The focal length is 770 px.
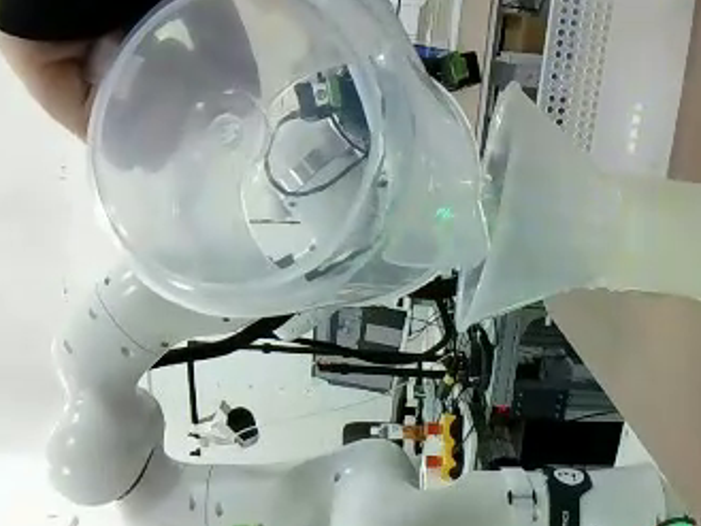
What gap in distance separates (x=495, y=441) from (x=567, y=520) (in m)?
1.569

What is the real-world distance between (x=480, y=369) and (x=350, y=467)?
1210 millimetres

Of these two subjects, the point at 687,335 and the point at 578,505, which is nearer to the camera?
the point at 687,335

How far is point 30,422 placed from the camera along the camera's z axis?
4761 mm

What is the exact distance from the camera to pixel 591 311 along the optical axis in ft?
2.586

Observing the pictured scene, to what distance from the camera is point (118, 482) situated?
78.0 cm

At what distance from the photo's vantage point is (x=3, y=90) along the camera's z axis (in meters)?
4.398

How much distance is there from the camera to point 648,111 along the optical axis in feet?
1.958

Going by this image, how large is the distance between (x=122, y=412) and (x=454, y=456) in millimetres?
1382

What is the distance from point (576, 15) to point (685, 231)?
554 millimetres

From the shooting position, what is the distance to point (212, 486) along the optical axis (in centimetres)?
82.1

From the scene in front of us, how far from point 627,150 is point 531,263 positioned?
1.292 feet

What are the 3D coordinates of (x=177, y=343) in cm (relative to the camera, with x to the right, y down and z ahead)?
(-19.1, 8.6, 83.0)

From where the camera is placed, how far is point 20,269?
4.679m

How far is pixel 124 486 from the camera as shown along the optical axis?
78.7cm

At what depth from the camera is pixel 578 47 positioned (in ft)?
2.513

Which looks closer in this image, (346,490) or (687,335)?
(687,335)

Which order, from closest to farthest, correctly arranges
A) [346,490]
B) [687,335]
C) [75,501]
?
[687,335]
[75,501]
[346,490]

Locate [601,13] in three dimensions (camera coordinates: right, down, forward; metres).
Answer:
(0.256, -0.267, 0.752)

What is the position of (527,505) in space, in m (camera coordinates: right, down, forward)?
(0.194, 0.271, 0.812)

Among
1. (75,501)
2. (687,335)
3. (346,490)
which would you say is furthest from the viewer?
(346,490)

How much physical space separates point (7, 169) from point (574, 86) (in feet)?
14.668

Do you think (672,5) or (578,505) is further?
(578,505)
